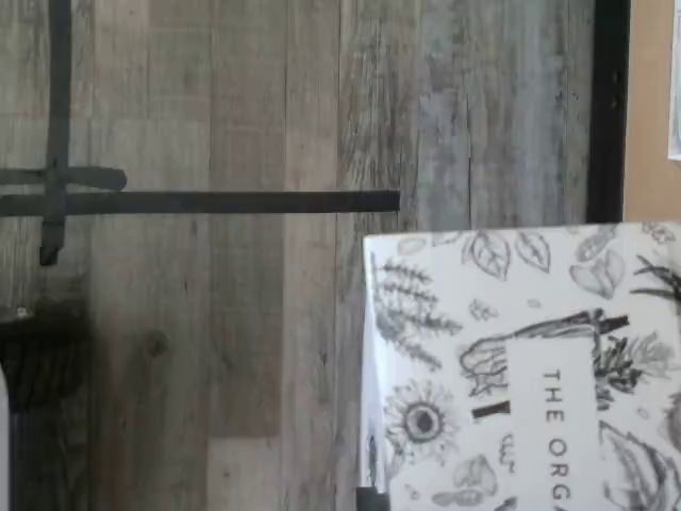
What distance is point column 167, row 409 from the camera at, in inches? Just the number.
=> 22.1
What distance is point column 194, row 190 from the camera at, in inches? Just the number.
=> 22.2
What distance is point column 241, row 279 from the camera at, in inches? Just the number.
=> 22.3
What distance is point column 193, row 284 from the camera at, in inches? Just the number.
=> 22.2
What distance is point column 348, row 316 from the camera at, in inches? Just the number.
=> 22.5
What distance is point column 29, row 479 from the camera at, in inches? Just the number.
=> 21.8
